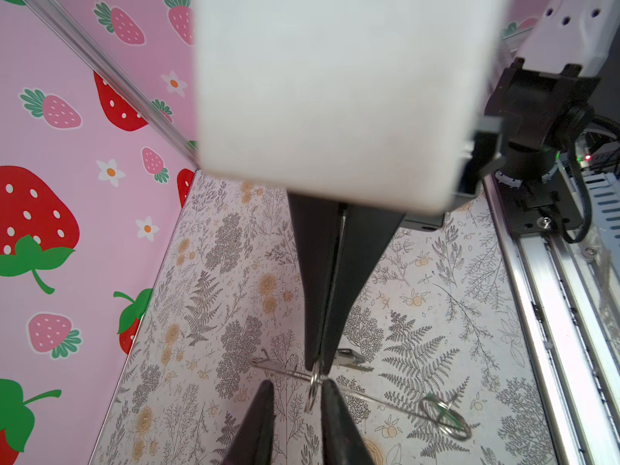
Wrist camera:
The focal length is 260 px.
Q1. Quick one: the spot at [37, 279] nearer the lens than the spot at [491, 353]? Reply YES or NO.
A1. NO

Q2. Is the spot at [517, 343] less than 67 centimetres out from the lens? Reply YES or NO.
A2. YES

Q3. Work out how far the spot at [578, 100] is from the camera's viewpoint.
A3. 28.1 centimetres

